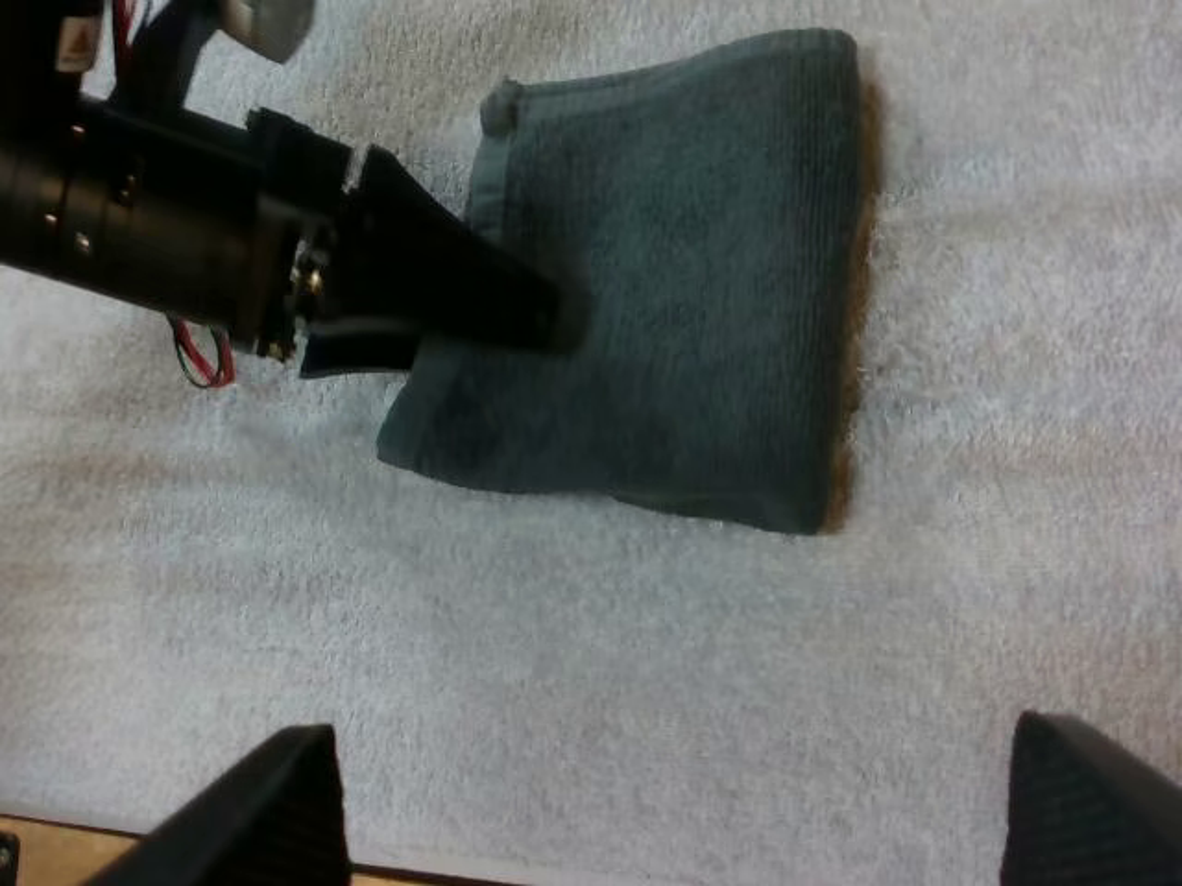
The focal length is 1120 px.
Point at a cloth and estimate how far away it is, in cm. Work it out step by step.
Location: (684, 192)
Edge pixels: (601, 492), (661, 66)
Size in the image = √((661 - 601)² + (492 - 66)²) = 430 px
True size ≈ 15.2 cm
Depth = focal length × true size / size in the image = 1120 × 15.2 / 430 = 39.6 cm
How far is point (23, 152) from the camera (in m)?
0.284
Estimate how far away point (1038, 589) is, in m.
0.313
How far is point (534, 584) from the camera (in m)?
0.397
